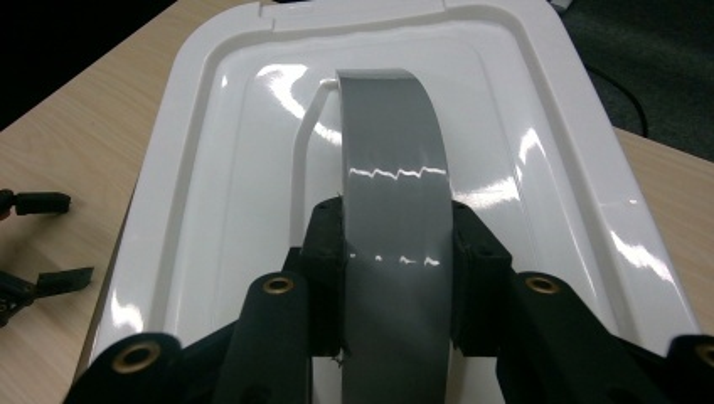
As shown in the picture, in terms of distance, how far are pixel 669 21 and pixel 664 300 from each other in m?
1.88

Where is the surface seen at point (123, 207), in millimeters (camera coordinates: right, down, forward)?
(-244, 7, 382)

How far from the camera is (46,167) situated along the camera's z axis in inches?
16.25

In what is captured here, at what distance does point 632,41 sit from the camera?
4.471ft

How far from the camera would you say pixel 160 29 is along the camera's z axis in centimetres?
52.4

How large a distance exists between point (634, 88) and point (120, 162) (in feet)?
5.01

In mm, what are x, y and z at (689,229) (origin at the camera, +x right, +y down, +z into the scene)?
(311, 26, 340)

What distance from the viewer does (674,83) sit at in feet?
4.12

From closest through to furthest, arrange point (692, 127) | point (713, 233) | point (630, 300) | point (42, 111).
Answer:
point (630, 300), point (713, 233), point (42, 111), point (692, 127)

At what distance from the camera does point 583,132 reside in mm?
127

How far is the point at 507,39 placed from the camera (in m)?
0.17

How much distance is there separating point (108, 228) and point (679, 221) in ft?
1.84

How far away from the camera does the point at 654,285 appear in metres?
0.09

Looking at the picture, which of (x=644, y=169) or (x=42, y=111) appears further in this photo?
(x=42, y=111)

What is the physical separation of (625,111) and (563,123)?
1379mm

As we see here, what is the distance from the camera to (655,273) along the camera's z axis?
0.309 ft

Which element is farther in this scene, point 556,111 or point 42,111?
point 42,111
